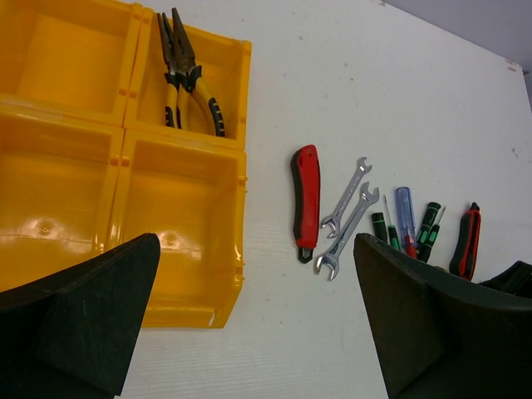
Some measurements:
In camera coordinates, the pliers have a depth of 0.36 m.
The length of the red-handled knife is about 0.14 m.
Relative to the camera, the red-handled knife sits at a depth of 0.42 m.
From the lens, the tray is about 0.36 m away.
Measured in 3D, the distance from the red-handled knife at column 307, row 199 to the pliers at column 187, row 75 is 0.21 m.
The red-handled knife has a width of 0.03 m.
